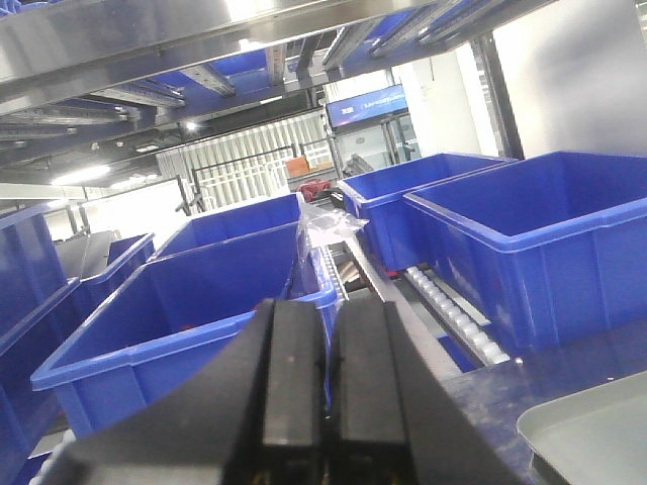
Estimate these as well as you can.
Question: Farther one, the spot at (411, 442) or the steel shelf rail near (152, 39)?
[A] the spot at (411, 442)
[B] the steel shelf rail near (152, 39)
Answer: B

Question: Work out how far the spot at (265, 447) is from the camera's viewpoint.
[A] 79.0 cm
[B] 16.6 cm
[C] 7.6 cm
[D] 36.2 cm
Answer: C

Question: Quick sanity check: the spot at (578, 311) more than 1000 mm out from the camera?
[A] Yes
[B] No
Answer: B

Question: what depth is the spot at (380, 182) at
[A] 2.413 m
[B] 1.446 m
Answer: B

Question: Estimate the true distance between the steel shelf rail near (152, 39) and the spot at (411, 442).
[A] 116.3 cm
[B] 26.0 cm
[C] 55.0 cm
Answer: C

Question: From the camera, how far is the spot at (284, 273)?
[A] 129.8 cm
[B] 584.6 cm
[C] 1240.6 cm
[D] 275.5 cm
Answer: A

